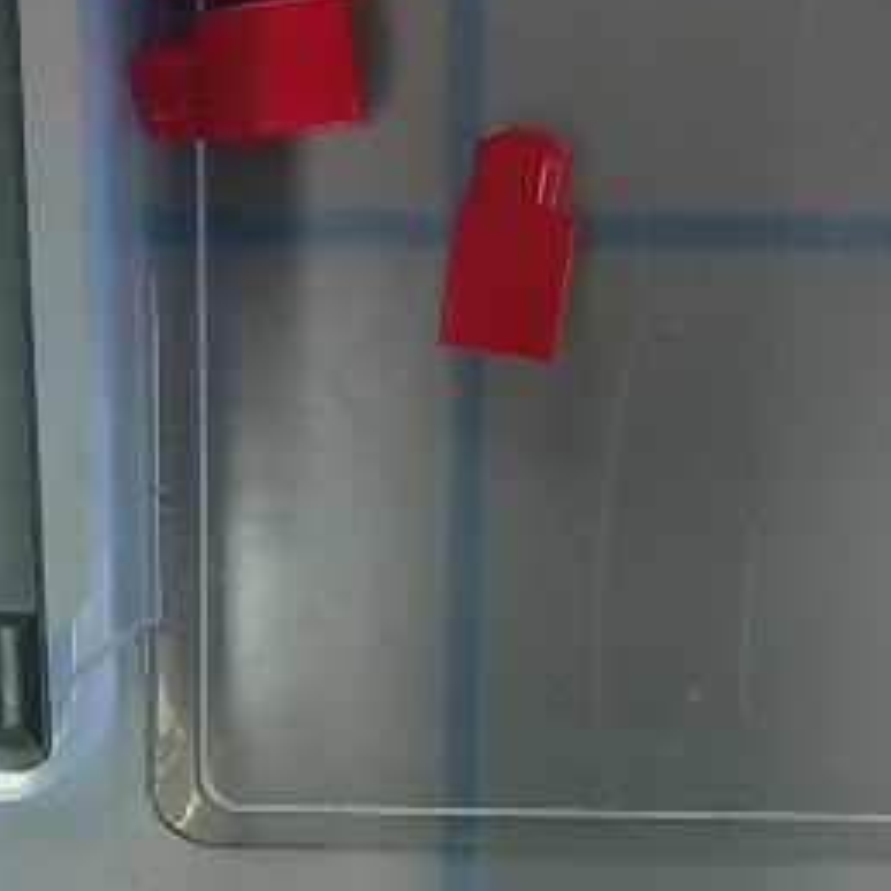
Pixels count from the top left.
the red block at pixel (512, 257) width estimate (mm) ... 31
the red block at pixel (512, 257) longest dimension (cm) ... 5.8
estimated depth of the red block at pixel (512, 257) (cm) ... 41.2
